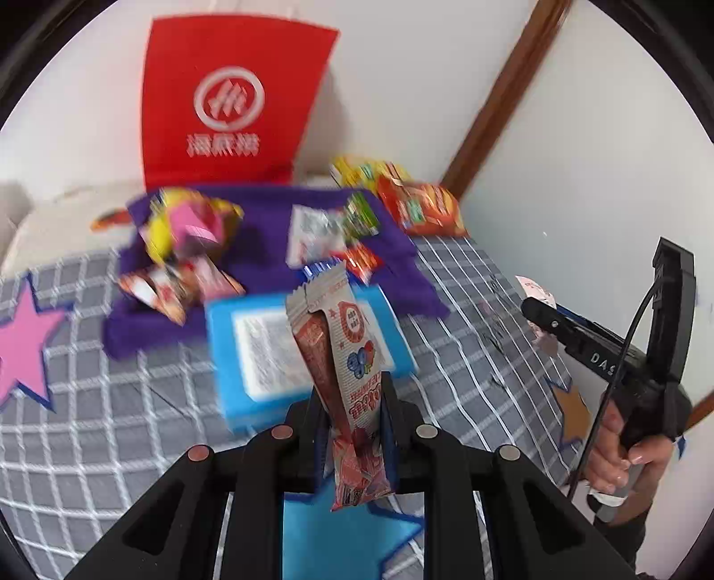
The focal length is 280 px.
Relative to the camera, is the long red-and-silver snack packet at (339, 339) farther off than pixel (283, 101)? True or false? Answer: False.
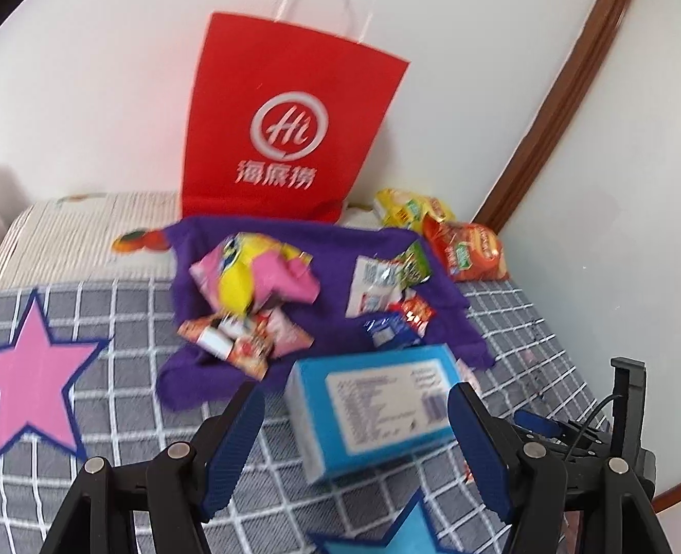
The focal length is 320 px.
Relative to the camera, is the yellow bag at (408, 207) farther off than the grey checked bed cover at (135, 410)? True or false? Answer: True.
